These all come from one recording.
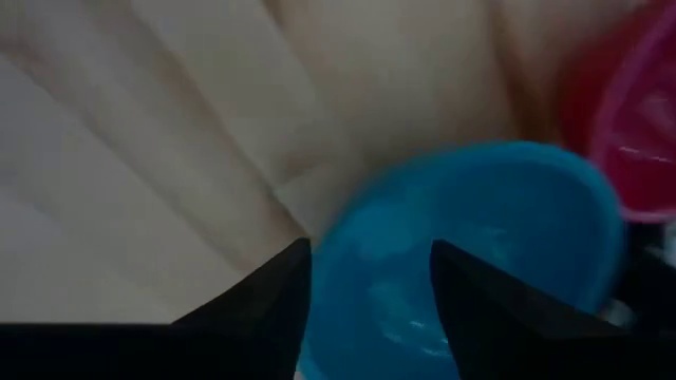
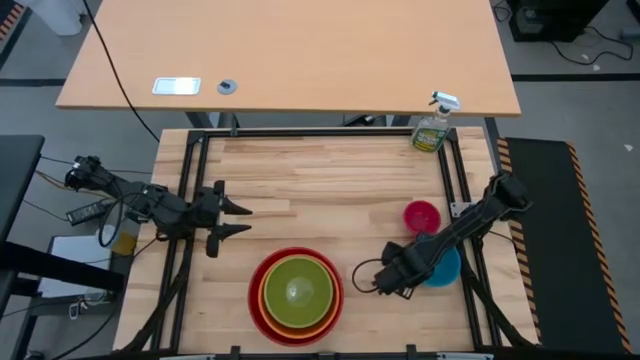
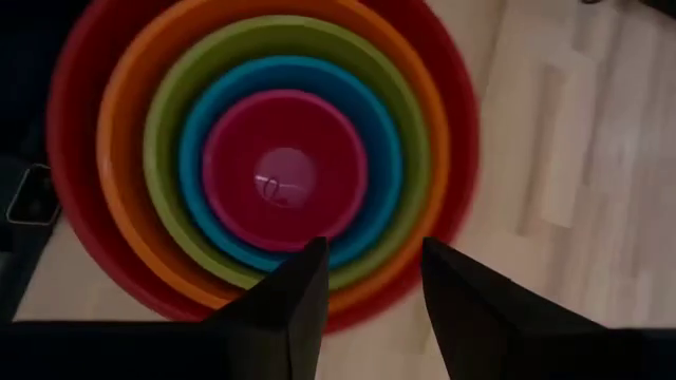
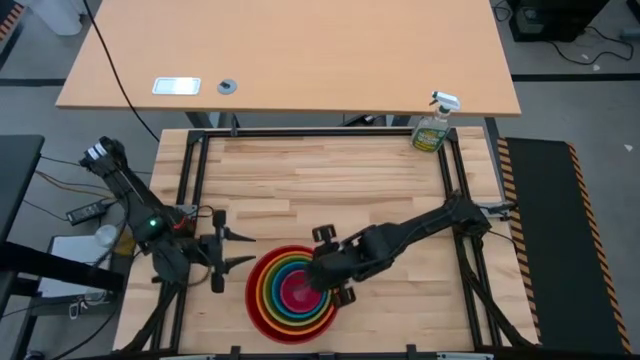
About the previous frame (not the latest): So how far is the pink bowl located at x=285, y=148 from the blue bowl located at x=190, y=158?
7.2 centimeters.
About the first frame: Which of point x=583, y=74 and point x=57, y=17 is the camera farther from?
Point x=583, y=74.
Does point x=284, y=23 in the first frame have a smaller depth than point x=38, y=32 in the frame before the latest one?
Yes.
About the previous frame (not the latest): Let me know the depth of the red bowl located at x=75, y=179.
18.4 centimeters.
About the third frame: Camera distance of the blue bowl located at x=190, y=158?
22.4 centimeters.
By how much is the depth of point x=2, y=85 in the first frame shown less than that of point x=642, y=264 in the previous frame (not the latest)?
24.8 centimeters.
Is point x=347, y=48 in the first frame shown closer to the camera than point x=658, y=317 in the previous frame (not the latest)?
Yes.
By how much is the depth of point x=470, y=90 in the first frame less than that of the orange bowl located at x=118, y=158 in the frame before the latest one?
3.3 centimeters.
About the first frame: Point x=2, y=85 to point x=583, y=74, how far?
25.1 centimeters.
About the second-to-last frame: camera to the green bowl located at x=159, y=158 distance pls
21.1 centimeters.
